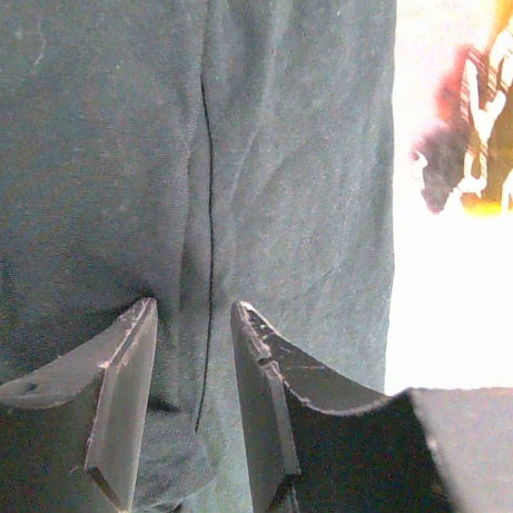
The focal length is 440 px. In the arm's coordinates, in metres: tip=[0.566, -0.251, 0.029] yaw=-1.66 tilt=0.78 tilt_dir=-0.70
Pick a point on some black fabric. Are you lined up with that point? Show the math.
Black fabric: at (6, 149)
Where the gripper would land if it went straight down: (182, 304)
Offset right in the image: about -0.054 m
Offset up in the image: about 0.053 m
Image right, in the arm's axes = (cos(yaw), sin(yaw)) = (cos(-1.66), sin(-1.66)) = (-0.089, -0.996)
Image up, in the arm's axes = (-sin(yaw), cos(yaw)) = (0.996, -0.089)
Move = offset right * image right + offset up * image up = -0.054 * (-0.089, -0.996) + 0.053 * (0.996, -0.089) = (0.058, 0.049) m
New position = tip + move = (0.566, -0.251) + (0.058, 0.049) = (0.624, -0.202) m
Distance to move = sqrt(0.058^2 + 0.049^2) = 0.076 m
Lined up (within 0.02 m)? 0.076 >= 0.02, so no
